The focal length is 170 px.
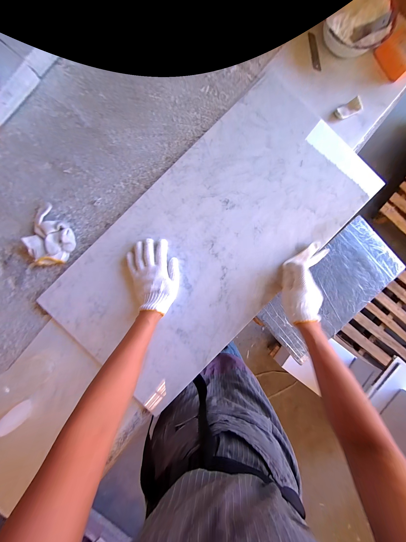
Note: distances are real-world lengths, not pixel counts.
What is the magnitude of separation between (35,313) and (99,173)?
0.390 meters

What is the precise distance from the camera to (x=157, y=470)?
0.340 metres

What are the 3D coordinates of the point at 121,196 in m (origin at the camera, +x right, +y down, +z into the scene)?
(-0.206, -0.189, 0.433)

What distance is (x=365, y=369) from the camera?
93.8 centimetres

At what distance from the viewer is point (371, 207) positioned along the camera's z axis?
121.3 centimetres

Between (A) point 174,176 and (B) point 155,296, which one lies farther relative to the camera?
(A) point 174,176

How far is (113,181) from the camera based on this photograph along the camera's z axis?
43.4 cm

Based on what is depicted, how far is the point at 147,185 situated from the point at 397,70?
0.677 meters

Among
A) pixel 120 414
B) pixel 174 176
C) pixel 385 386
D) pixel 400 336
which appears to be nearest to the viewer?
pixel 120 414

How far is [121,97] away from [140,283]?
482 millimetres

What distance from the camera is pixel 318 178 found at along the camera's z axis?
0.427 metres

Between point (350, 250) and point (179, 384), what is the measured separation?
0.691m

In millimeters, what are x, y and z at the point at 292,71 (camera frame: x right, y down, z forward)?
(226, -503, 431)

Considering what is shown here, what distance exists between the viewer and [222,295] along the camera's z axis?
1.369 feet

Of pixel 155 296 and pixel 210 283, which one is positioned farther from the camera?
pixel 210 283

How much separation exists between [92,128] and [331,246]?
0.800 metres

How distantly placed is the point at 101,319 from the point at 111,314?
2.7cm

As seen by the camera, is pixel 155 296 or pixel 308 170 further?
pixel 308 170

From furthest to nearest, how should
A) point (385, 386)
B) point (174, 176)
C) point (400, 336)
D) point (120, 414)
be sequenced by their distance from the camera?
point (400, 336)
point (385, 386)
point (174, 176)
point (120, 414)

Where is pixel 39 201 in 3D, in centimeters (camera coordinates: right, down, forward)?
(-40.8, -17.3, 42.8)

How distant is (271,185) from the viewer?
1.379ft

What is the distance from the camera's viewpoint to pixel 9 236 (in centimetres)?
43.2

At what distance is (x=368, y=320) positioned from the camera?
3.602 feet
